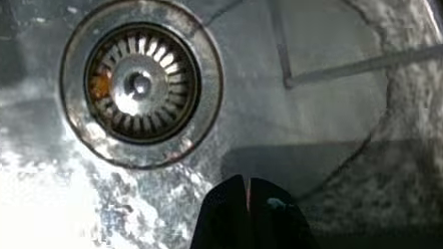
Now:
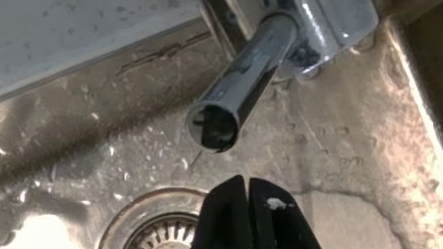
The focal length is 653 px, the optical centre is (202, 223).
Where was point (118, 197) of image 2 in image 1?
[73, 11]
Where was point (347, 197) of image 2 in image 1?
out of view
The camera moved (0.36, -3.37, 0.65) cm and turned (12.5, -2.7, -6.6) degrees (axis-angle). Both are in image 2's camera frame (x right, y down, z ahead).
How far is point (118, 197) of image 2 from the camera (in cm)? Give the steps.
In image 1: (73, 11)
Lens distortion: small
Without the rotation = (73, 11) rotated by (-12.5, 2.7, 6.6) degrees = (126, 150)
Disparity in y = 150 − 197 = -47 px
Pixels from centre = 150 − 223 = -73 px
Depth = (focal length × move down − pixels from centre × move ahead) / disparity = (653 × (-3.37) − (-73) × 0.65) / (-47) = (-2200.61 − (-47.45)) / (-47) = -2153.16 / (-47) = 45.8 cm
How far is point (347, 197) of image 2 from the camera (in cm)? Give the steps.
In image 1: out of view, so can't triangulate
Depth by eye ≈ 49.8 cm
